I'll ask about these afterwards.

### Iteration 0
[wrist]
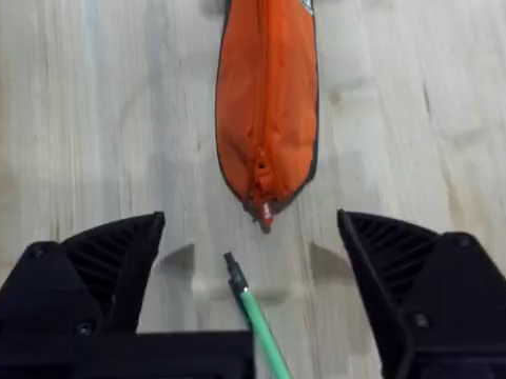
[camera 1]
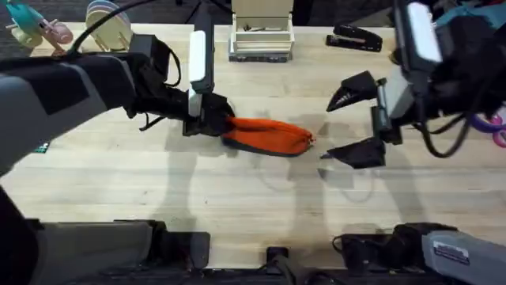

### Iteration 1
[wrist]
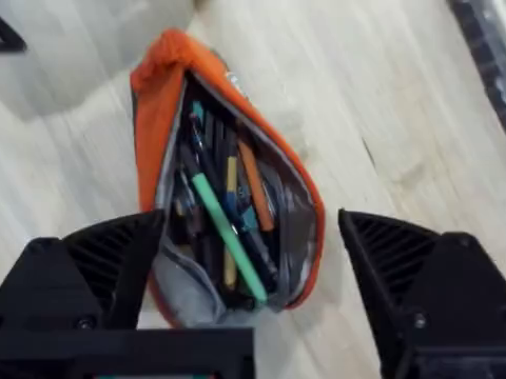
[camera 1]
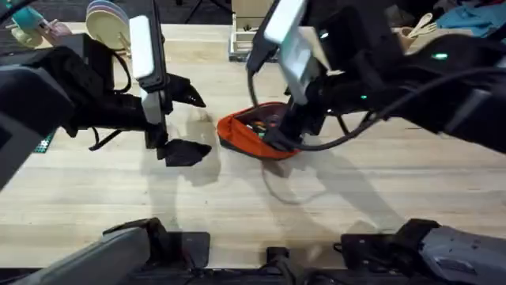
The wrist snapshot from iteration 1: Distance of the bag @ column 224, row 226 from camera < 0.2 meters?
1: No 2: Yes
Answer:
1
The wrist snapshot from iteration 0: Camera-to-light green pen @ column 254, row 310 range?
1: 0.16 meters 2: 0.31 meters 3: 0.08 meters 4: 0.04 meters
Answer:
2
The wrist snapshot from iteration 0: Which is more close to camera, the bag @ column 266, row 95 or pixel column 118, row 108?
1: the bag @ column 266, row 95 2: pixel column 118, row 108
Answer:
1
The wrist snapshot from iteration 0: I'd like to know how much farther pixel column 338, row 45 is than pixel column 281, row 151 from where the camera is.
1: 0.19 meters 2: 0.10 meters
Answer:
2
